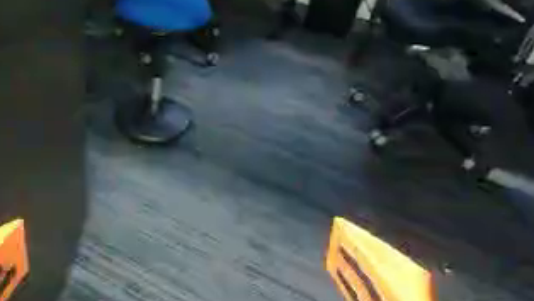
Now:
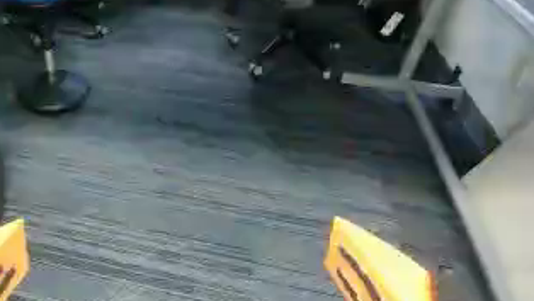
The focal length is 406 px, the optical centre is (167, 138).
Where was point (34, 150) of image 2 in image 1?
[120, 181]
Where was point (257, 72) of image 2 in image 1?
[380, 142]
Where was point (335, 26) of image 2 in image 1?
[488, 106]
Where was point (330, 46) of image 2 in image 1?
[475, 128]
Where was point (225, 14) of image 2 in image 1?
[349, 64]
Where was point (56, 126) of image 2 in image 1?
[148, 159]
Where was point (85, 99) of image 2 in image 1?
[184, 135]
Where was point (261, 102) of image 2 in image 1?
[377, 180]
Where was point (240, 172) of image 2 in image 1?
hidden
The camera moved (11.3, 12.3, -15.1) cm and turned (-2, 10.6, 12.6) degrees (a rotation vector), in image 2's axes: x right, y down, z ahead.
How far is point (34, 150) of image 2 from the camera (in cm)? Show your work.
Same point in image 1: (120, 181)
Lens distortion: small
With the camera's turn undone = (120, 181) rotated by (2, -10.6, -12.6) degrees = (52, 186)
Disparity in y = 186 - 150 = 36 px
Pixels from centre = 186 - 138 = 48 px
Depth = (focal length * move down - pixels from centre * move ahead) / disparity = (406 * 12.3 - 48 * (-15.1)) / 36 = (4993.8 - (-724.8)) / 36 = 5718.6 / 36 = 158.9 cm
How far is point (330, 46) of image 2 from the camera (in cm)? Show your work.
Same point in image 1: (475, 128)
Lens distortion: small
With the camera's turn undone = (475, 128) rotated by (2, -10.6, -12.6) degrees = (362, 63)
Disparity in x = 362 - 330 = 32 px
Pixels from centre = 362 - 167 = 195 px
Depth = (focal length * move right - pixels from centre * move ahead) / disparity = (406 * 11.3 - 195 * (-15.1)) / 32 = (4587.8 - (-2944.5)) / 32 = 7532.3 / 32 = 235.4 cm
